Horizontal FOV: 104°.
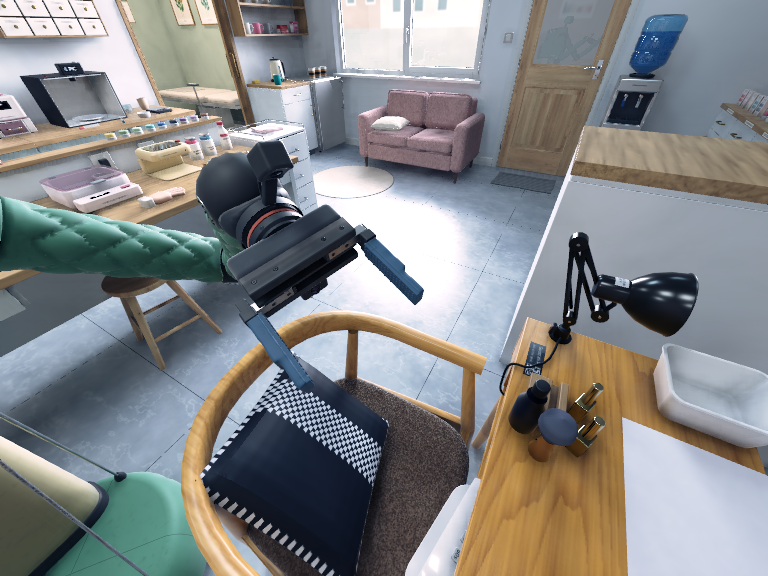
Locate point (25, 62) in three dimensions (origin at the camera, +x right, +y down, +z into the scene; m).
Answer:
(-2.555, -1.607, 2.150)

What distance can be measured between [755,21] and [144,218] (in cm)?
428.3

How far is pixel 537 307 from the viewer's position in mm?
1261

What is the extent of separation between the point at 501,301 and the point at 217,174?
1852 mm

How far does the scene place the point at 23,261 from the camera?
452 millimetres

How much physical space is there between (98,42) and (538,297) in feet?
12.317

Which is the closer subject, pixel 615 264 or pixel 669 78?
pixel 615 264

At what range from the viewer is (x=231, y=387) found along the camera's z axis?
575mm

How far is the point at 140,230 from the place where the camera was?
57.4cm

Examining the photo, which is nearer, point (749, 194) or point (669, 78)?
point (749, 194)

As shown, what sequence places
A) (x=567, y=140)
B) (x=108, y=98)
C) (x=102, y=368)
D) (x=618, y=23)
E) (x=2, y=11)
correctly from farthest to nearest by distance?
(x=567, y=140)
(x=618, y=23)
(x=108, y=98)
(x=2, y=11)
(x=102, y=368)

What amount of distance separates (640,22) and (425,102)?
192.2 centimetres

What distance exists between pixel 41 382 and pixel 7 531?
1140mm

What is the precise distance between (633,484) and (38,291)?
222.9cm

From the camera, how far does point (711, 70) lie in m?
2.521

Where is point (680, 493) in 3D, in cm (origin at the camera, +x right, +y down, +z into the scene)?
(46.1, 31.9, 46.9)

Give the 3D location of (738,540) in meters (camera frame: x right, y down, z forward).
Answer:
(0.499, 0.356, 0.425)

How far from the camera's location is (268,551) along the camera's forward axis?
1.970 feet

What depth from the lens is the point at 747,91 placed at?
235.2cm

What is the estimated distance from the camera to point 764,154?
93.2 centimetres

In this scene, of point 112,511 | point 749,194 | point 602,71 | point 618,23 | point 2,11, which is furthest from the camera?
point 602,71

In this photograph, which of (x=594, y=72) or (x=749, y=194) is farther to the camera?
(x=594, y=72)

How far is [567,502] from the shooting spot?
1.515 ft
